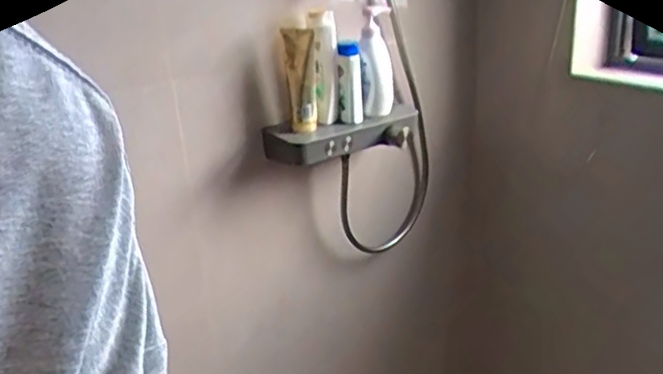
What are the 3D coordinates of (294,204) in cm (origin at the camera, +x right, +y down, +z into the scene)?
(-8.3, 3.9, 144.1)

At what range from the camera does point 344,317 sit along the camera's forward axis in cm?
184.0

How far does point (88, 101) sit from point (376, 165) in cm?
110.2

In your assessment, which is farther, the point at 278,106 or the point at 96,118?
the point at 278,106

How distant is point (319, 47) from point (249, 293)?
68.5 cm

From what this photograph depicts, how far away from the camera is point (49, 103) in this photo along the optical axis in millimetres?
213

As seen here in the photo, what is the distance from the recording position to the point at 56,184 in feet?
0.686

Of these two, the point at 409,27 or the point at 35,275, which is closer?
the point at 35,275

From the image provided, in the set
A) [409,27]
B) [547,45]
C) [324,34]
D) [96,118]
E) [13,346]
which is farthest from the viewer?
[409,27]

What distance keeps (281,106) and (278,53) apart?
102mm

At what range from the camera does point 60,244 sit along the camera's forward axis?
20.9cm

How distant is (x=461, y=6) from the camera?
159.2 centimetres

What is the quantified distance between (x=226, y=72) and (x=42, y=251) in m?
1.059

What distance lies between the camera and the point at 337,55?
1209 millimetres

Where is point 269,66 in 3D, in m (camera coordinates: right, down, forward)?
(-0.119, -0.233, 1.226)

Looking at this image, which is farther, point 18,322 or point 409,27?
point 409,27

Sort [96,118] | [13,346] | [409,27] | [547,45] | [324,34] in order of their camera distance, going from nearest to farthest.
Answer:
[13,346]
[96,118]
[324,34]
[547,45]
[409,27]

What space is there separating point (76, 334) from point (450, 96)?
4.854 ft

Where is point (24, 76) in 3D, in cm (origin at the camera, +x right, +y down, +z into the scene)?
(-10.3, -3.7, 21.2)

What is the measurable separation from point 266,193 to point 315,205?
12.6 cm

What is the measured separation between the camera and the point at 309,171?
1.393 m

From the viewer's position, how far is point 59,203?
21.0 centimetres

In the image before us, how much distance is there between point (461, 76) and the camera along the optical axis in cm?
158.2
